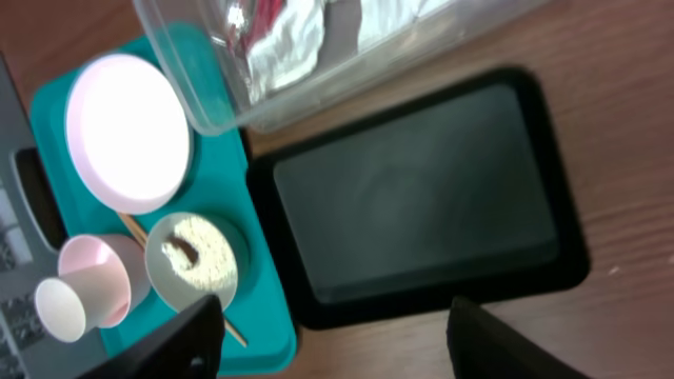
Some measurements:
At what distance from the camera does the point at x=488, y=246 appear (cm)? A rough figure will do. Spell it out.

Thirty-two centimetres.

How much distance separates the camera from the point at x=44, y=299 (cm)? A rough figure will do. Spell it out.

Forty centimetres.

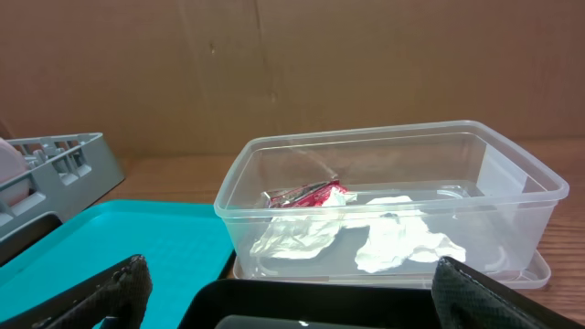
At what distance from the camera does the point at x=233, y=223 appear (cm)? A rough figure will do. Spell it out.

Twenty-eight centimetres.

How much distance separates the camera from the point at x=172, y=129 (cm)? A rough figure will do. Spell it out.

Sixty-nine centimetres.

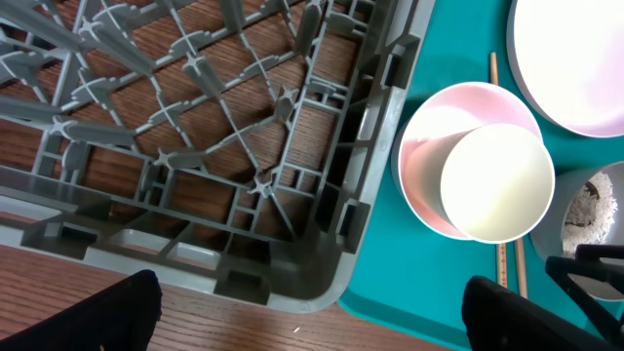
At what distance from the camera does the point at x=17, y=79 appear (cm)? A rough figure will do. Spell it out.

Twenty-three centimetres.

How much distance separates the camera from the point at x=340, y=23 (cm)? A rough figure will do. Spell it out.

Twenty-four centimetres.

